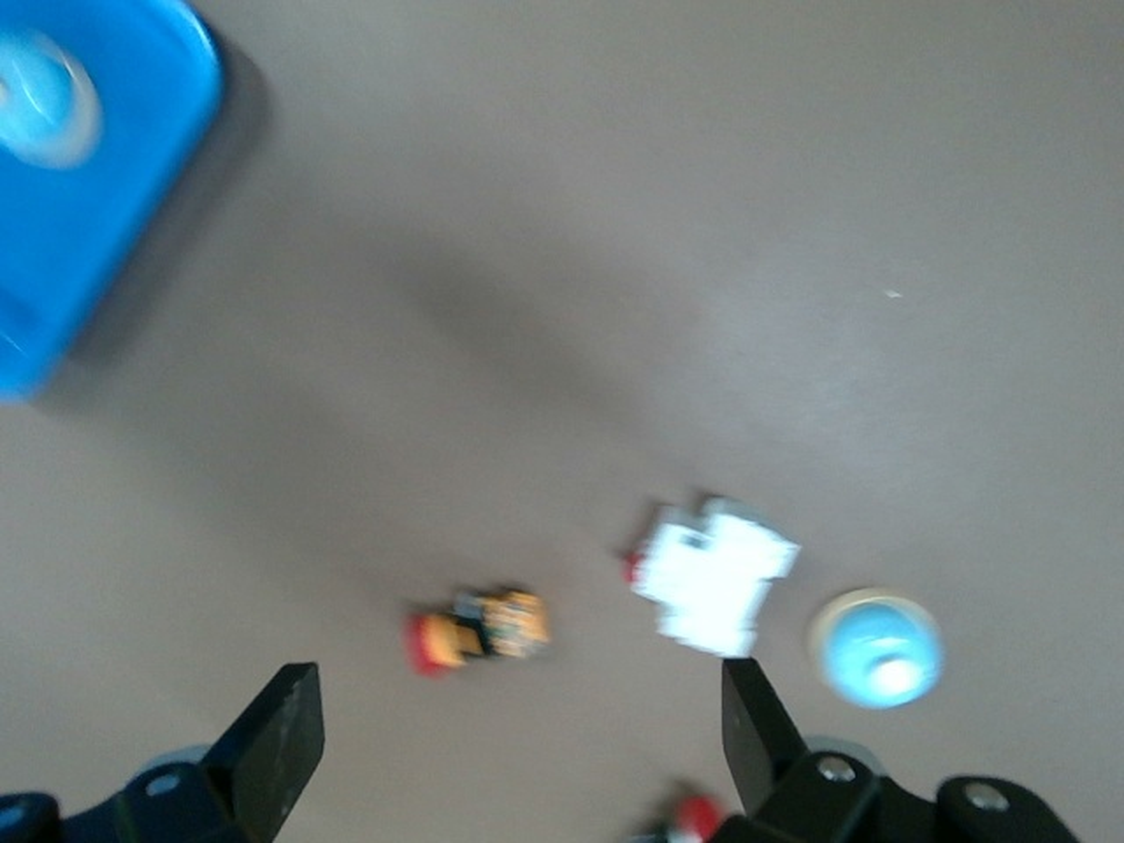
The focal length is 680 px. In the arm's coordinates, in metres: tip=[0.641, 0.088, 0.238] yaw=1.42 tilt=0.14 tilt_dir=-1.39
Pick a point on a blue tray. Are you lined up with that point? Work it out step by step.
Blue tray: pixel (72, 223)
Spot straight below the gripper: (599, 458)
Gap right in the picture ≈ -0.321 m
Gap up in the picture ≈ 0.143 m
Picture right, in the arm's axes = (cos(yaw), sin(yaw)) = (cos(1.42), sin(1.42)) = (0.150, 0.989)
Picture up, in the arm's axes = (-sin(yaw), cos(yaw)) = (-0.989, 0.150)
Move = gap right × picture right + gap up × picture up = -0.321 × (0.150, 0.989) + 0.143 × (-0.989, 0.150) = (-0.190, -0.296) m
New position = tip + move = (0.641, 0.088) + (-0.190, -0.296) = (0.451, -0.208) m
Distance to move = √((-0.190)² + (-0.296)²) = 0.352 m
Lined up (within 0.02 m)? 0.352 ≥ 0.02, so no
